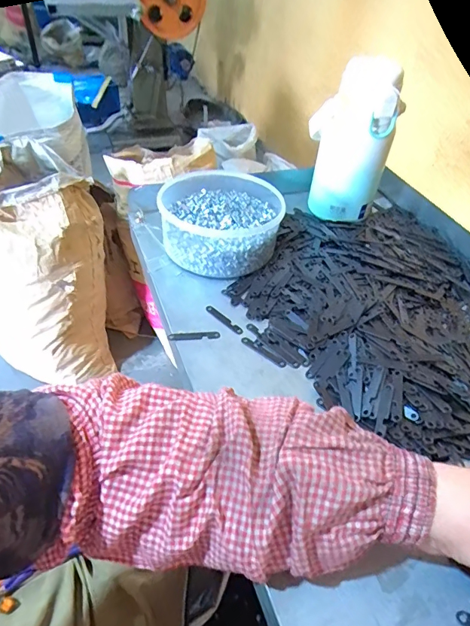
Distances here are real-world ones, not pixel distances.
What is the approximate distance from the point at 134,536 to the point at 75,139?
4.562 feet

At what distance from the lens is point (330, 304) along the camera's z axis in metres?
0.46

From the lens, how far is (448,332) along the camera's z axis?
0.45 metres

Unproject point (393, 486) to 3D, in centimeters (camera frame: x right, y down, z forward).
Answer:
(9.2, 10.1, 24.7)

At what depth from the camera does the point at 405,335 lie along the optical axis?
0.42 meters

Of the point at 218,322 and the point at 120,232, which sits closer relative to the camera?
the point at 218,322

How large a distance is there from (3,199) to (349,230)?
0.86 m

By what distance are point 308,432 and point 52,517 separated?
6.21 inches

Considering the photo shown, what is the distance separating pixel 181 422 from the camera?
0.28 m

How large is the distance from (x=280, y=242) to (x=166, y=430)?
0.36m

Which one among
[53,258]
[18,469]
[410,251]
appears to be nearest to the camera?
[18,469]

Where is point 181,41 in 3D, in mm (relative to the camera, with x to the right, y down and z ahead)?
(-314, -1583, 2488)

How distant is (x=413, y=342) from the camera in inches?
16.34

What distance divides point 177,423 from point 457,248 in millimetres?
463

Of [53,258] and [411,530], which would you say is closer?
[411,530]

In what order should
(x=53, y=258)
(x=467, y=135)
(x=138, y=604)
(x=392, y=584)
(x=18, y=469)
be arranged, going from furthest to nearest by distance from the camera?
(x=467, y=135) > (x=53, y=258) > (x=138, y=604) > (x=392, y=584) > (x=18, y=469)

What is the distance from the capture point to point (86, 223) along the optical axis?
115.5cm

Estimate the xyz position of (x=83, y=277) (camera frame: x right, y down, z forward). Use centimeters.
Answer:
(-42.6, -10.1, 120.4)

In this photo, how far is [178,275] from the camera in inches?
20.12

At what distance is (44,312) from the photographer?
119.8 cm

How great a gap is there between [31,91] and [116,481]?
174.6cm

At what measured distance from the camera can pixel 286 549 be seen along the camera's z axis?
10.01 inches

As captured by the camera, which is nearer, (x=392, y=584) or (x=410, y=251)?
(x=392, y=584)
